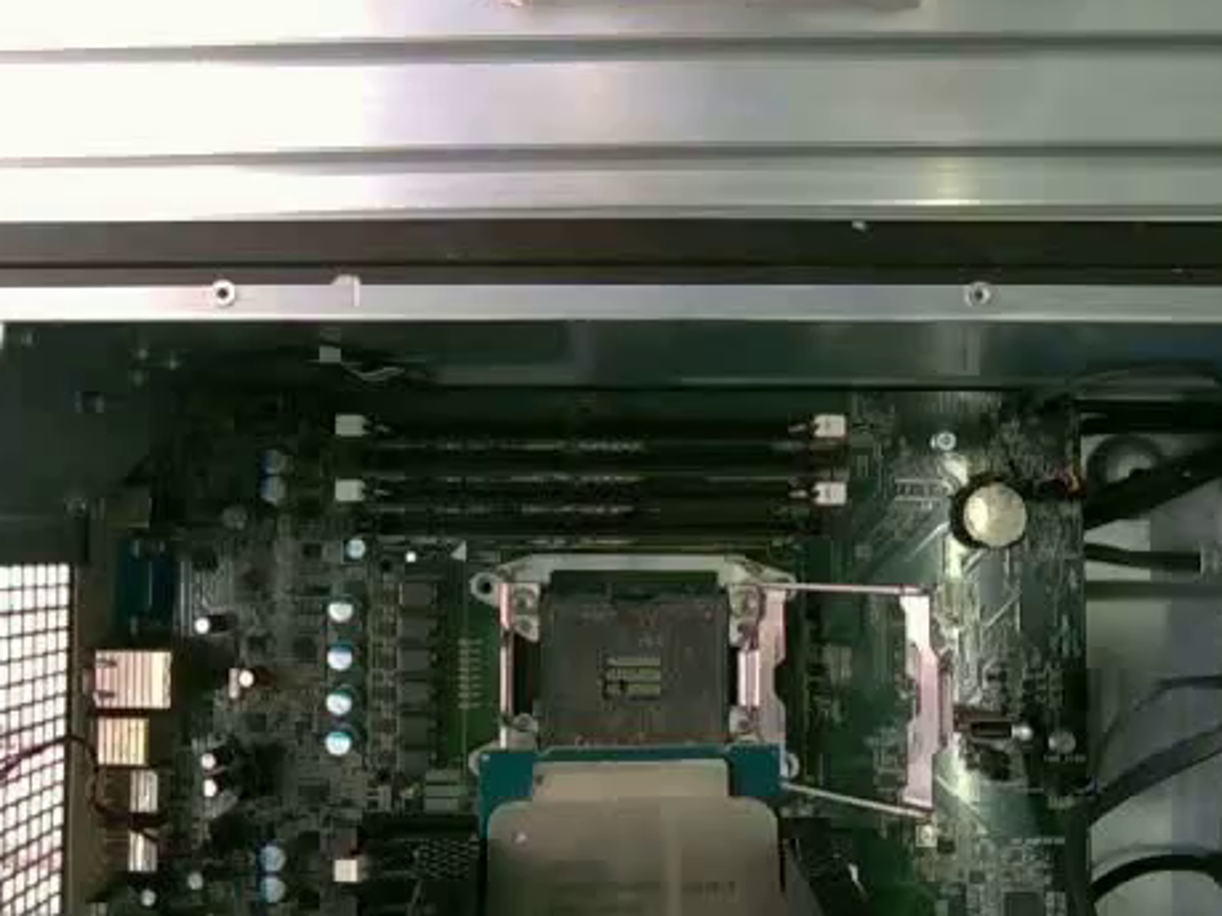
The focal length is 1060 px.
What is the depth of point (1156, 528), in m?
0.352
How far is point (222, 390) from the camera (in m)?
0.338
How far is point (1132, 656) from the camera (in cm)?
34.5
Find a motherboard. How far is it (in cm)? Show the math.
Position in the image: (323, 541)
Edges: (168, 678), (1084, 688)
Apparent span = sqrt((1084 - 168)^2 + (688 - 678)^2) = 916 px
Physical span ≈ 28.2 cm
Distance = focal length * physical span / apparent span = 1060 * 28.2 / 916 = 32.6 cm
